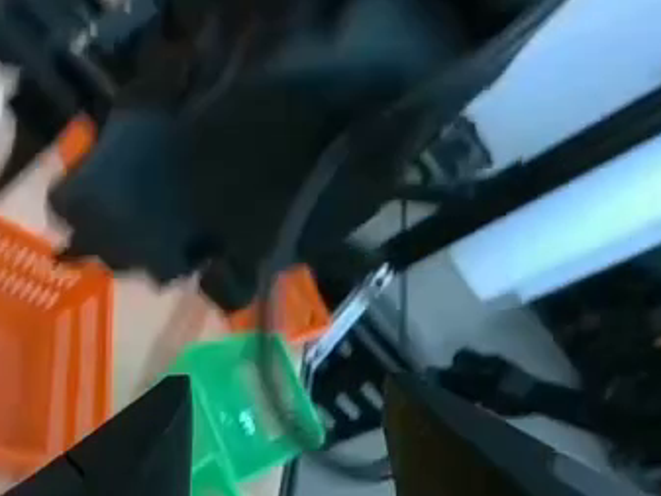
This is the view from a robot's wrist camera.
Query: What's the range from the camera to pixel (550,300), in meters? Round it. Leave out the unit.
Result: 5.01
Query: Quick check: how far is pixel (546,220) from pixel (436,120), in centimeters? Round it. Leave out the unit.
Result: 482
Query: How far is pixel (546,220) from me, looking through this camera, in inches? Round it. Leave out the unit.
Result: 188
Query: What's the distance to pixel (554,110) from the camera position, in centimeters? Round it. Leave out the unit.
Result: 435
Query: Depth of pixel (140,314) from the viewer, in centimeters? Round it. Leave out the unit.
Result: 53
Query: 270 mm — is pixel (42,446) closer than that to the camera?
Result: nope
